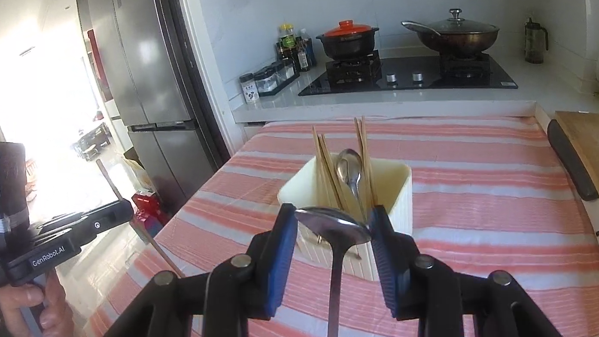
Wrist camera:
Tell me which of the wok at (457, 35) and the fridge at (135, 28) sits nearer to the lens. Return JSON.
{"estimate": "wok"}

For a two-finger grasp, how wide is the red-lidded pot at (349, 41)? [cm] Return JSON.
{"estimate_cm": 20.6}

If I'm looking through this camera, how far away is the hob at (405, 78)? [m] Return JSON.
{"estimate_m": 0.866}

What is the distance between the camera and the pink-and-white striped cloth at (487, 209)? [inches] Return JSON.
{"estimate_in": 15.1}

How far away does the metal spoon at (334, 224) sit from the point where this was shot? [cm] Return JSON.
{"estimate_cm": 12.2}

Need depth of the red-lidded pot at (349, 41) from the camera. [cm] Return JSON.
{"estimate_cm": 91.9}

